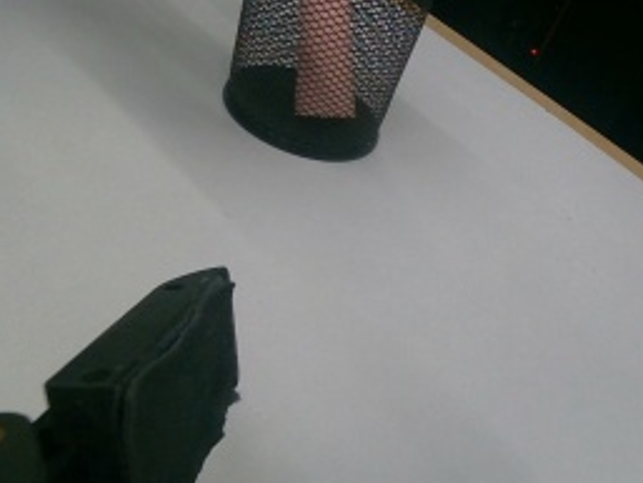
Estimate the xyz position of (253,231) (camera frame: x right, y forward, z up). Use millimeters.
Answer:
(-25, 220, 4)

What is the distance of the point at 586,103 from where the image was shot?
1.633m

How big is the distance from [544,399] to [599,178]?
0.230 m

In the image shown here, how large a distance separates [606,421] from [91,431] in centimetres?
19.3

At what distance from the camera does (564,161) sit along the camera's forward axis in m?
0.368

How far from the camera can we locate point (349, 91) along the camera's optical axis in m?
0.254

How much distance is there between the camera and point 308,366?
7.04 inches

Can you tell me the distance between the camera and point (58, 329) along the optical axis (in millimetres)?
166

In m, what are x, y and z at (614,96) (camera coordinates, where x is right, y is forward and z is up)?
(0.894, 1.564, 0.448)

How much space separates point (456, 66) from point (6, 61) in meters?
0.315

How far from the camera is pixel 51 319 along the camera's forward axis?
0.550ft

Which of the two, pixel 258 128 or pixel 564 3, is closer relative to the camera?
pixel 258 128

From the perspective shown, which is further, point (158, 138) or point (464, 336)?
point (158, 138)

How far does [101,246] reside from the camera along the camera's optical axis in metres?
0.194

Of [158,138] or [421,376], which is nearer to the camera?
[421,376]

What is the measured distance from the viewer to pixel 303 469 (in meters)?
0.152

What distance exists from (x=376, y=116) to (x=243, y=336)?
14.2 cm

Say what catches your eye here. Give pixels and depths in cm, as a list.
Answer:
- cup (318,61): 24.2 cm
